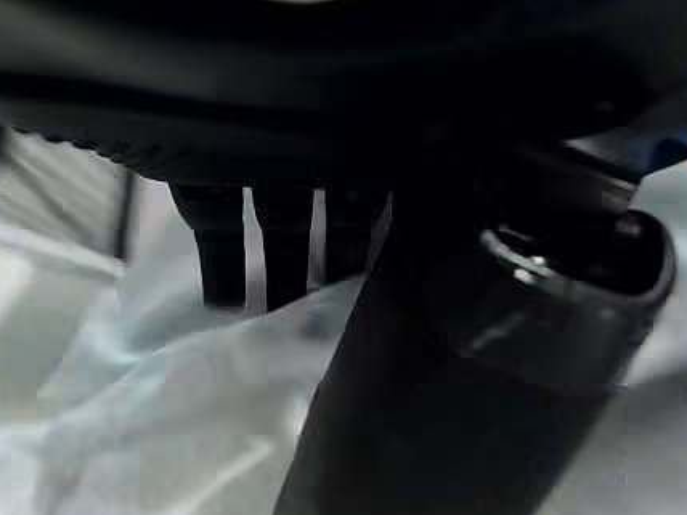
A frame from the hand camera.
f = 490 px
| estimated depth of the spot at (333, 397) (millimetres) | 88 |
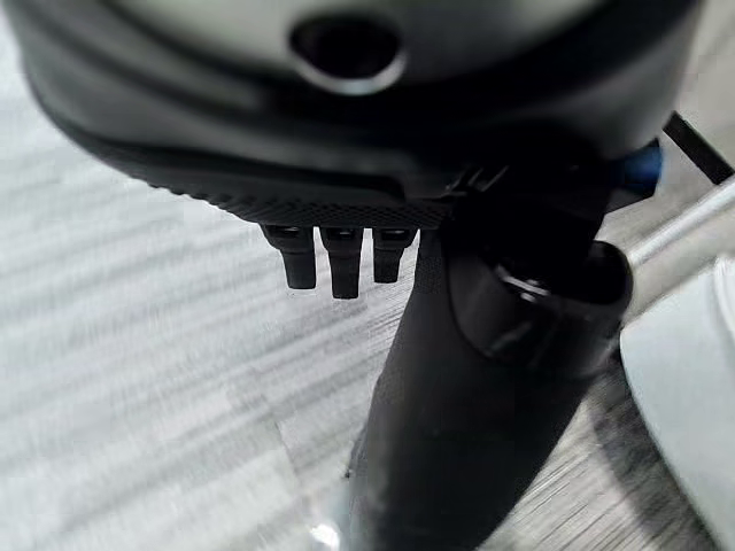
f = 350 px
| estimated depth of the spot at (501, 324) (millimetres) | 69 |
